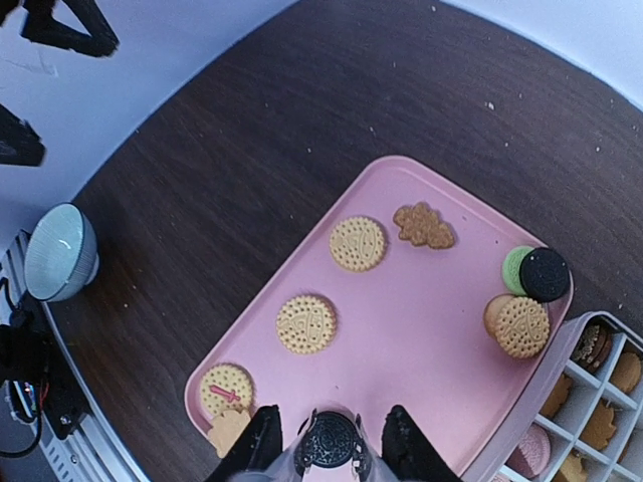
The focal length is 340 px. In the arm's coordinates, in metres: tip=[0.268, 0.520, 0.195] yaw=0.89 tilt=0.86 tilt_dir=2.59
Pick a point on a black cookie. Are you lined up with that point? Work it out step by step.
Black cookie: pixel (330, 442)
Where the gripper would land if lowered straight down: (366, 398)
Gap right in the image ≈ -0.028 m
Gap up in the image ≈ -0.033 m
Image right, in the arm's axes = (cos(yaw), sin(yaw)) = (cos(0.89), sin(0.89)) = (0.629, 0.777)
Image up, in the arm's axes = (-sin(yaw), cos(yaw)) = (-0.777, 0.629)
Move = gap right × image right + gap up × image up = -0.028 × (0.629, 0.777) + (-0.033) × (-0.777, 0.629) = (0.008, -0.043) m
Goal = tip + move = (0.268, 0.520) + (0.008, -0.043) = (0.276, 0.477) m
Distance to move = √(0.008² + (-0.043)²) = 0.044 m
Lined up (within 0.02 m)? 0.044 ≥ 0.02, so no
